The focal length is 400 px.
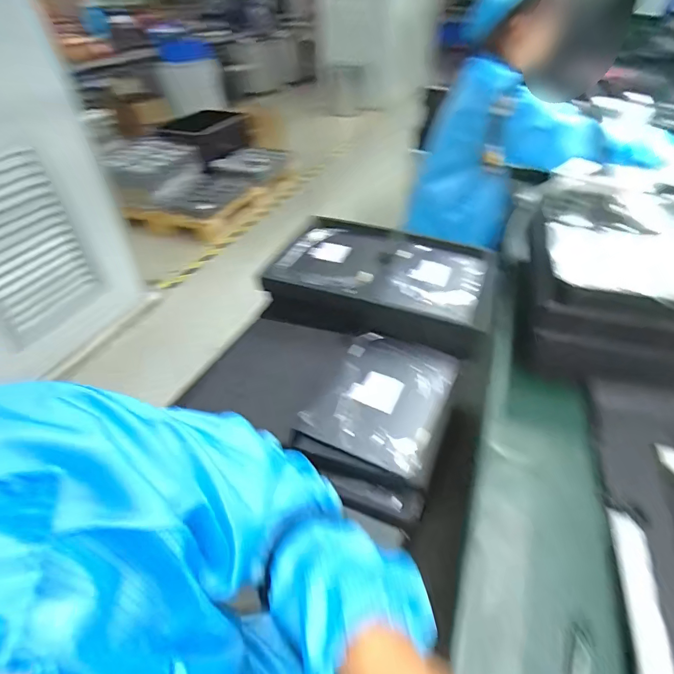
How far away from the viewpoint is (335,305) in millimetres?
756

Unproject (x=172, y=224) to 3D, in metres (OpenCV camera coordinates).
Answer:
(-0.860, -0.591, 2.116)

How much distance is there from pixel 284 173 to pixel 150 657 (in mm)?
2611

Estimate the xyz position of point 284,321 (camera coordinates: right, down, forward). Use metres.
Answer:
(-0.101, -0.030, 0.785)

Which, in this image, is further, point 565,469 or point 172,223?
point 172,223

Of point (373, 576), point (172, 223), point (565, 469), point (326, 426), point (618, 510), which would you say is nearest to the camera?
point (373, 576)

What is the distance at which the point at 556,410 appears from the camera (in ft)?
1.701

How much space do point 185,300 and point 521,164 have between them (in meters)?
1.408

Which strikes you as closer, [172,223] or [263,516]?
[263,516]

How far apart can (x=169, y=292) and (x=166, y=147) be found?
873 mm

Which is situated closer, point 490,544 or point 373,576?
point 373,576

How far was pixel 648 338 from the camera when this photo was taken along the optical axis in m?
0.500

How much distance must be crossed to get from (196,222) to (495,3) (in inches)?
62.29

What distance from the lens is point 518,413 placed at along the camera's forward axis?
0.524 m

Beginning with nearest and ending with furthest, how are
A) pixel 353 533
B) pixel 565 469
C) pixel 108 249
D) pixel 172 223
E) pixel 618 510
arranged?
pixel 353 533
pixel 618 510
pixel 565 469
pixel 108 249
pixel 172 223

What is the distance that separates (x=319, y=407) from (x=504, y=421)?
263mm

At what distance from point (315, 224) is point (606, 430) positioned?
703 millimetres

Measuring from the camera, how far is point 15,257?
4.247ft

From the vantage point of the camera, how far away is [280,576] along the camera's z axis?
29.9cm

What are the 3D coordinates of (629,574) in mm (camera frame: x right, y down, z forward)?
(271, 220, 375)

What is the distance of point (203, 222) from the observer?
2.130 meters

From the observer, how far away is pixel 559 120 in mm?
1008

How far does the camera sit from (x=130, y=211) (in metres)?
2.116
